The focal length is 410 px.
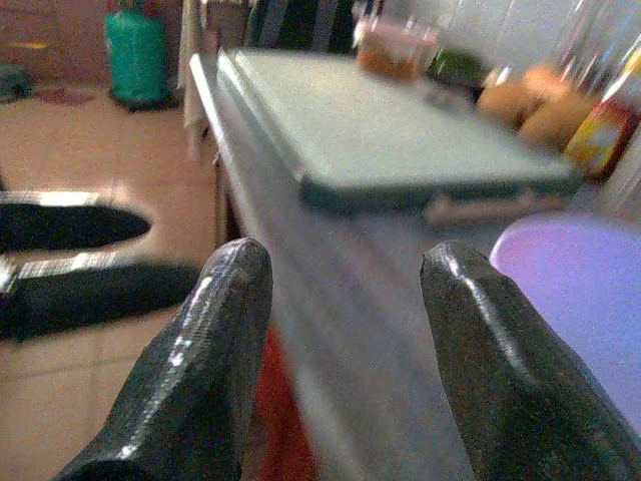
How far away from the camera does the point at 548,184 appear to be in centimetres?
36.7

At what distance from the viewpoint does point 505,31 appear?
71.9 centimetres

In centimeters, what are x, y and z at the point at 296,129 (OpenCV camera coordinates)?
(-2.4, -10.5, 40.3)

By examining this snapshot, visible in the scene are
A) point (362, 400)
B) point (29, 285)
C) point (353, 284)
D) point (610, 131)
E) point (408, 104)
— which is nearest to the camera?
point (29, 285)

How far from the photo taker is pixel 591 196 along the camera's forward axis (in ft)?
1.265

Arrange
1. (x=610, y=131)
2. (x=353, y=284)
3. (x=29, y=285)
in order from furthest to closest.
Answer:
(x=610, y=131) → (x=353, y=284) → (x=29, y=285)

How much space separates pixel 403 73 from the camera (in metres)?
0.563

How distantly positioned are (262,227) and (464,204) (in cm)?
16.2

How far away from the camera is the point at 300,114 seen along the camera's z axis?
439 mm

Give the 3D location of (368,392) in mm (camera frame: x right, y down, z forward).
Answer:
(22, 72, 186)

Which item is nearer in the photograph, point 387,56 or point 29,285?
point 29,285

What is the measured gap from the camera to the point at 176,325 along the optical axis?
6.6 centimetres

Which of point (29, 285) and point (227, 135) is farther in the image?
point (227, 135)

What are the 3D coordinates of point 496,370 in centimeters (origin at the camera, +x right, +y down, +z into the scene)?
(2.8, 2.1, 6.4)

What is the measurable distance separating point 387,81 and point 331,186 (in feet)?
1.127

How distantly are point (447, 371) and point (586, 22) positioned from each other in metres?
0.670

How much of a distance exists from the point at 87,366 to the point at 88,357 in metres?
0.025

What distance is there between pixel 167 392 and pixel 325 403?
13.6cm

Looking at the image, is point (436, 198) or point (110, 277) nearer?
point (110, 277)

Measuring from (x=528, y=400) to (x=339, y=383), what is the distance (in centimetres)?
14.1

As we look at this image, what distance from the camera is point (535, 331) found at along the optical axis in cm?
6.5

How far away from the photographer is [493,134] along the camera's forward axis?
0.453 meters

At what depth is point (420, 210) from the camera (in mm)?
322
